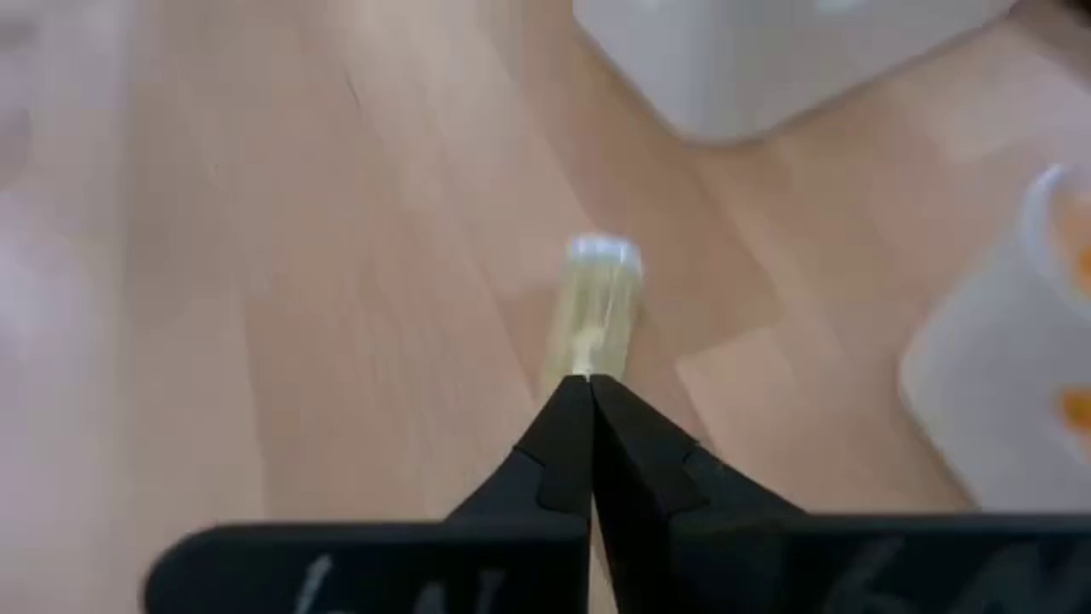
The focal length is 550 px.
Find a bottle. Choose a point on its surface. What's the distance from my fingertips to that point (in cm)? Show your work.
Where the fingertips would meet: at (596, 398), depth: about 10.9 cm
Bottle: at (597, 297), depth: about 19.5 cm
Ahead = object depth - fingertip depth = 19.5 - 10.9 = 8.6 cm
Right of the fingertips: about 0.9 cm
Down from the fingertips: about -2.1 cm
Straight-line distance = sqrt(ahead^2 + right^2 + down^2) = sqrt(8.6^2 + 0.9^2 + (-2.1)^2) = 8.9 cm
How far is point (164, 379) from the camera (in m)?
0.203
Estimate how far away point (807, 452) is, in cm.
16.8
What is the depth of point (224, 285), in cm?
22.0
